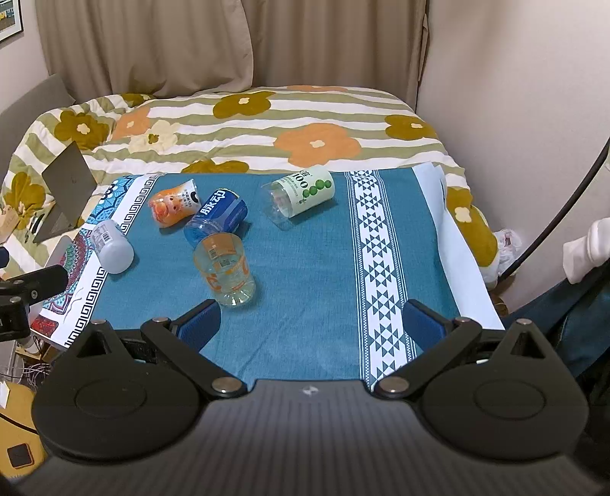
- Check the photo: how much farther is point (143, 63) than point (457, 184), in mm? No need to be exact.
- Something like 486 millimeters.
- Estimate the distance between the camera and point (244, 18). Use mm. No need to be exact.
- Point (244, 18) sits about 998 millimeters away.
- Of point (419, 35) and point (466, 51), which lies nearer to the camera?
- Point (466, 51) is closer.
- Can you tell me which is farther away, point (75, 306) or point (129, 93)?
- The more distant is point (129, 93).
